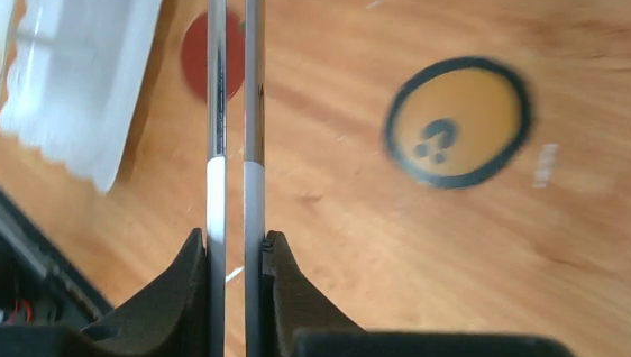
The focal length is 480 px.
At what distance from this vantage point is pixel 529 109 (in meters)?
0.297

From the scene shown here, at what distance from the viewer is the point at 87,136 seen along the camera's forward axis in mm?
493

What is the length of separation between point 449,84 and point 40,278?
0.498 m

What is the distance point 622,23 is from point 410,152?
0.437 feet

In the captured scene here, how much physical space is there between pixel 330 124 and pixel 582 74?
158mm

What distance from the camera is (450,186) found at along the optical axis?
1.042ft

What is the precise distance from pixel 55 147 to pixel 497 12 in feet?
1.476

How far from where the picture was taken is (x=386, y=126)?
1.117 ft

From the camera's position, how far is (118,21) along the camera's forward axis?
1.580ft

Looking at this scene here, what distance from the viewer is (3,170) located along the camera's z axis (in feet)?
1.953

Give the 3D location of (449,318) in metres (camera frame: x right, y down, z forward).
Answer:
(0.084, 0.089, 0.316)

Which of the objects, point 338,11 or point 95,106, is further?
point 95,106

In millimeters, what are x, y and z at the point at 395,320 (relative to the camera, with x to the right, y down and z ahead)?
(53, 96, 332)

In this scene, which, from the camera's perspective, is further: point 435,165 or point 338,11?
point 338,11

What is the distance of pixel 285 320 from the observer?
0.259 feet

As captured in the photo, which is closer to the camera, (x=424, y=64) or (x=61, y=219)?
(x=424, y=64)

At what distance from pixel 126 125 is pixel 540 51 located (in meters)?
0.351

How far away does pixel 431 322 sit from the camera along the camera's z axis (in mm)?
321

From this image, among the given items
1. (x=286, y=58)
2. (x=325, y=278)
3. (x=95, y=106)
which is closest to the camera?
(x=325, y=278)

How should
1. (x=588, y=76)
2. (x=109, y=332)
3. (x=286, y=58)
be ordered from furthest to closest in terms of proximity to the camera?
(x=286, y=58)
(x=588, y=76)
(x=109, y=332)

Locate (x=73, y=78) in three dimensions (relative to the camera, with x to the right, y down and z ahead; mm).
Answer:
(-272, -113, 516)

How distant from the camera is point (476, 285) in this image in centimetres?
30.9
